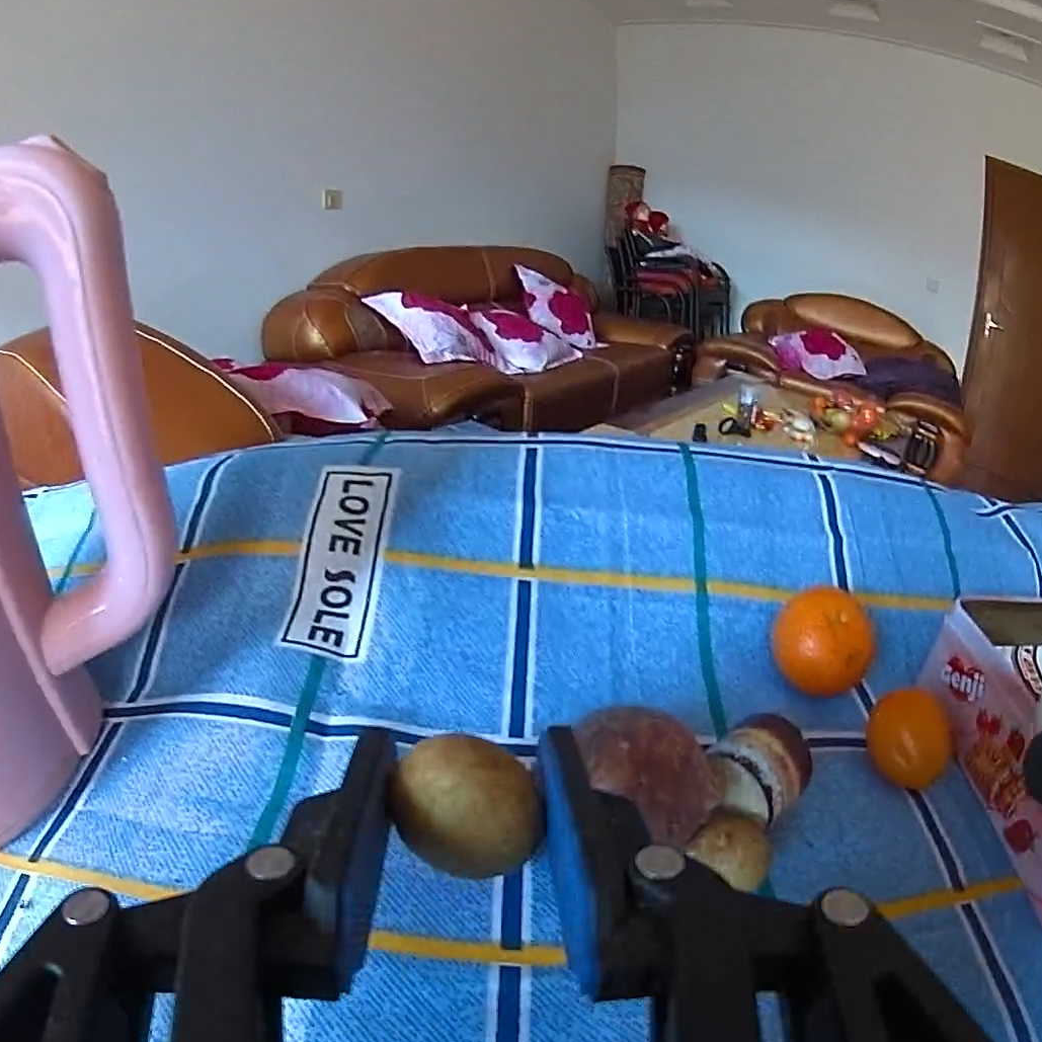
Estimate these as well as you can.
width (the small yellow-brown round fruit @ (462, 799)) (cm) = 2.8
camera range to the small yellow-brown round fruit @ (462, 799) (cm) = 9.9
